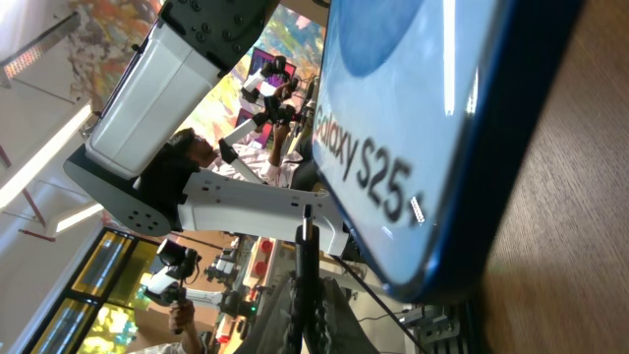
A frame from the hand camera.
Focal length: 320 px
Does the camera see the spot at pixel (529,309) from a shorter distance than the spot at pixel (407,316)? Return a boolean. True
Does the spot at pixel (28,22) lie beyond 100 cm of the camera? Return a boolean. True
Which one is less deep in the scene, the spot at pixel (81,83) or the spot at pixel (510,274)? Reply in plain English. The spot at pixel (510,274), by the look of it.
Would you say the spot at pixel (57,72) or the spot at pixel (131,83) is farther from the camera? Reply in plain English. It's the spot at pixel (57,72).
